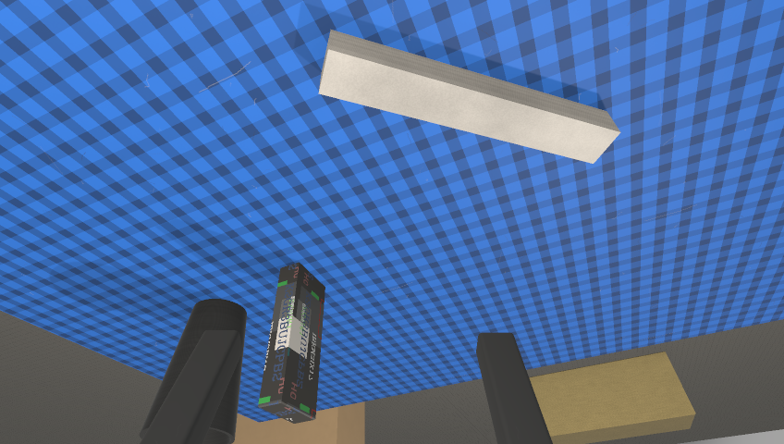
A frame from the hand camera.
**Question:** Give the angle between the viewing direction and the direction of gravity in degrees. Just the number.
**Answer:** 48

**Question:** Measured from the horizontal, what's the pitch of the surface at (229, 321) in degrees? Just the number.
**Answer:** 85

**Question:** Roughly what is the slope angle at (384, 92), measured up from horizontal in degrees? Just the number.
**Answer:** 0

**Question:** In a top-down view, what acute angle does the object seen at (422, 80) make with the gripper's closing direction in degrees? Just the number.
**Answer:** 18

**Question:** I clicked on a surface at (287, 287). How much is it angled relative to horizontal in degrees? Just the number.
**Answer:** 90

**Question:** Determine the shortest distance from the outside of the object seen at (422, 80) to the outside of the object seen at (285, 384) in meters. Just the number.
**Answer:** 0.17

